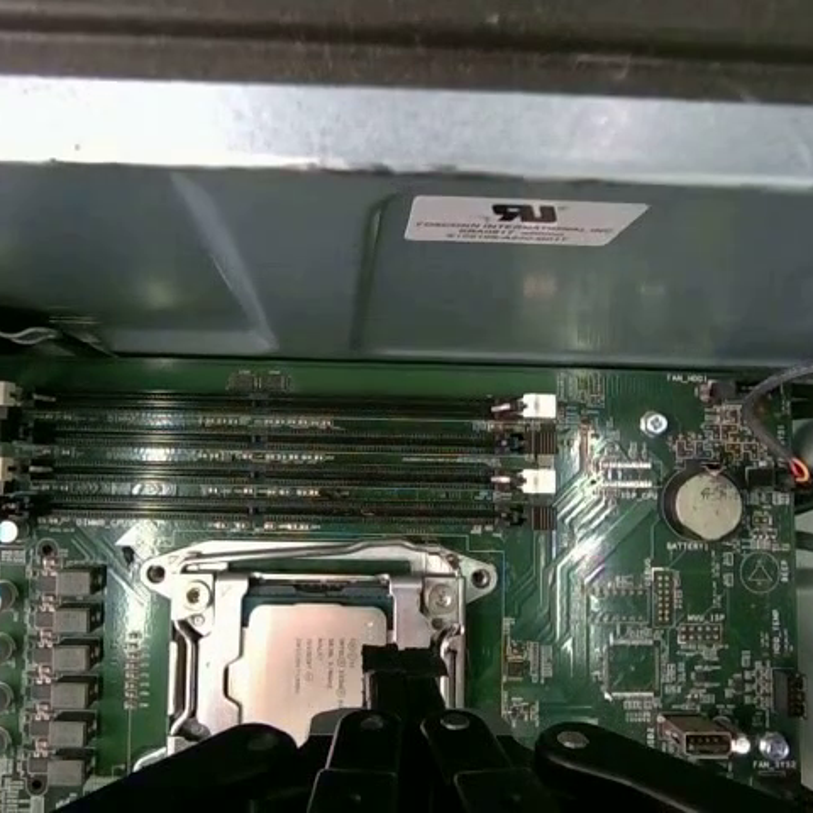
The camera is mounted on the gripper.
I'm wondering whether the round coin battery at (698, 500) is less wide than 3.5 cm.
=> Yes.
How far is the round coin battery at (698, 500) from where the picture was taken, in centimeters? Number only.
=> 19.4
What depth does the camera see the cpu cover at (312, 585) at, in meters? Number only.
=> 0.191
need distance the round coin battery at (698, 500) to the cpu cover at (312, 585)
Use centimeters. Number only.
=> 11.5
